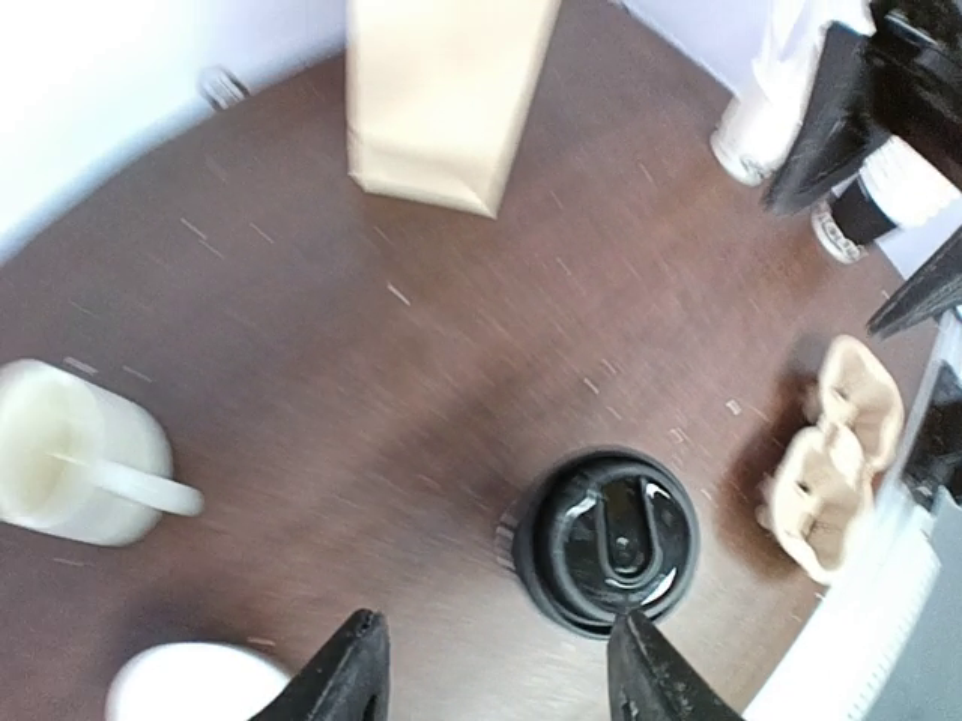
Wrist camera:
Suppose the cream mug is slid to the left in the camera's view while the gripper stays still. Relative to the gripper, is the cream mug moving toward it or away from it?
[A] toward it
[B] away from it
B
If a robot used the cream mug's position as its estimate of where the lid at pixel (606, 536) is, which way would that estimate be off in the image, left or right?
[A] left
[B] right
A
